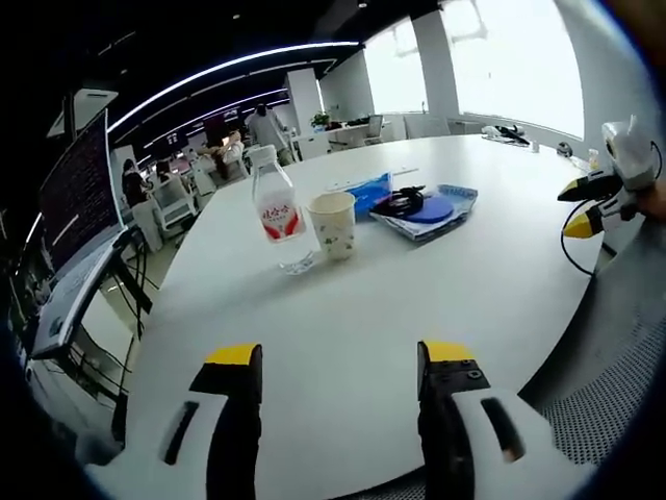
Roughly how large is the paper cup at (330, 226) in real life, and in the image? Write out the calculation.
Real span ≈ 9.8 cm
Endpoints: (330, 258), (332, 193)
Span in pixels = sqrt((332 - 330)^2 + (258 - 193)^2) = 65 px
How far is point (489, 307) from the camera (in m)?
0.195
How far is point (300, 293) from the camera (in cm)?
27.8
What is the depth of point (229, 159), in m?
1.967
